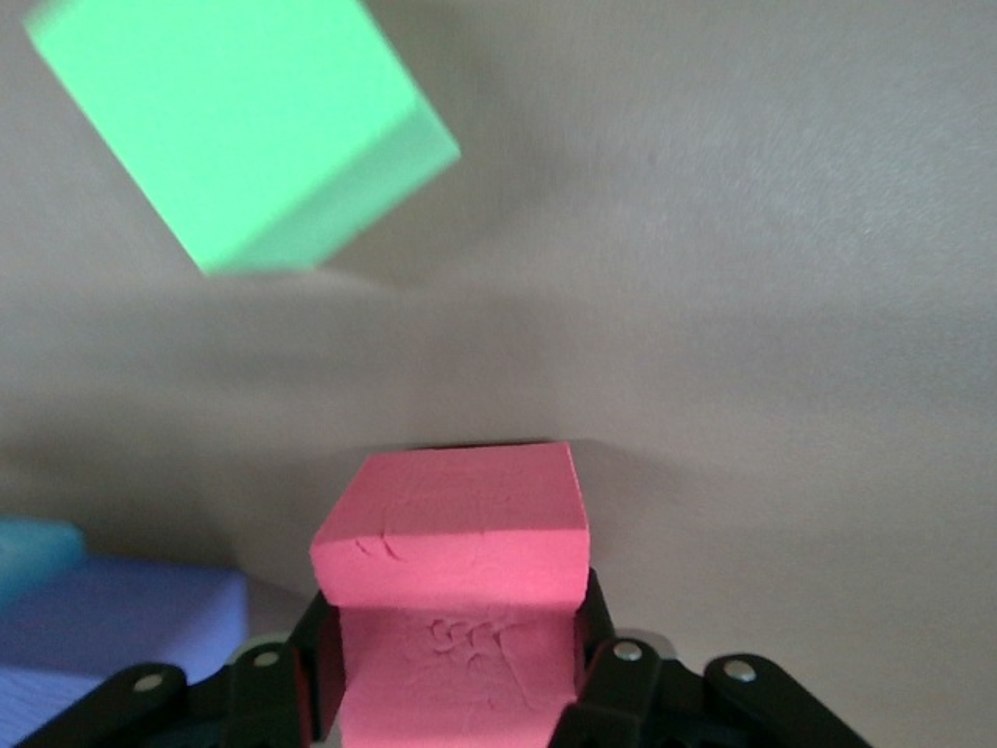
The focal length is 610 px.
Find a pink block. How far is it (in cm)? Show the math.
Pixel: (452, 552)
Opposite edges: (326, 596), (583, 596)
Span in the image = 583 - 326 = 257 px
Physical span ≈ 5.8 cm
Depth = focal length · physical span / span in the image = 610 · 5.8 / 257 = 13.8 cm
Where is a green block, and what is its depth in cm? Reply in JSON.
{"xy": [268, 123], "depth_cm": 12.6}
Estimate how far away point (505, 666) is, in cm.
13.5
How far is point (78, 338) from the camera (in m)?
0.203
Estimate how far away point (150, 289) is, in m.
0.198
